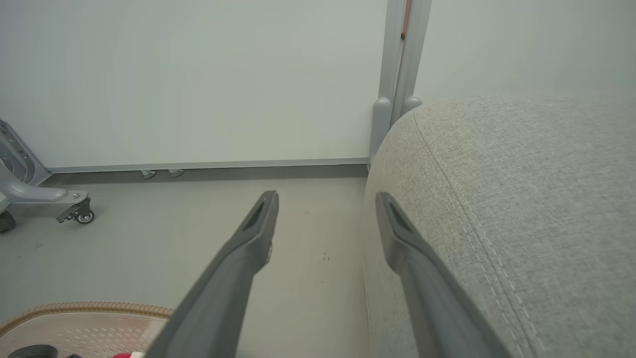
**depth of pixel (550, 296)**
Around 10.4 centimetres

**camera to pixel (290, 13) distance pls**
Around 44.2 centimetres

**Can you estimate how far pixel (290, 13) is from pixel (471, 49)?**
Around 36.2 centimetres

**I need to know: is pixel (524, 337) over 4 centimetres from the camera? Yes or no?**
Yes

